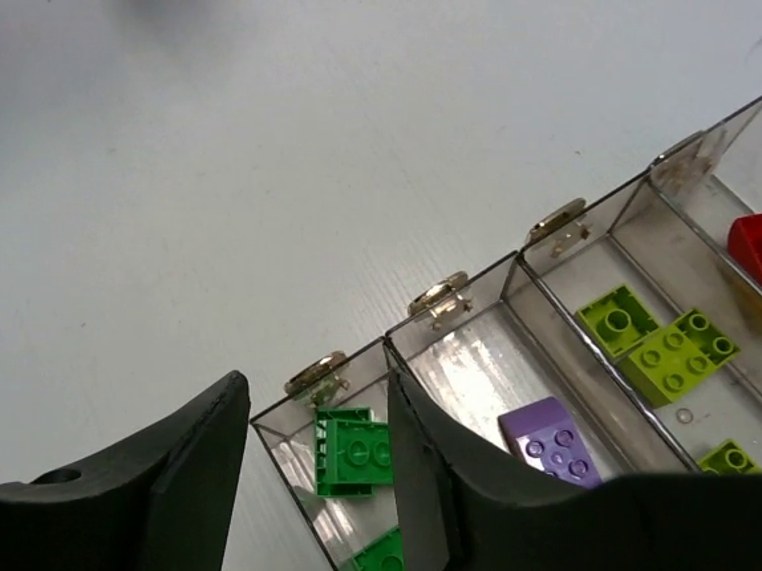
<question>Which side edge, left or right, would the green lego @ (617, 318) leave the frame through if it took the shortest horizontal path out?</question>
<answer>right</answer>
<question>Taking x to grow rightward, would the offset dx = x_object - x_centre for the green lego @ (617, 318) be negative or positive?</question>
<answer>positive</answer>
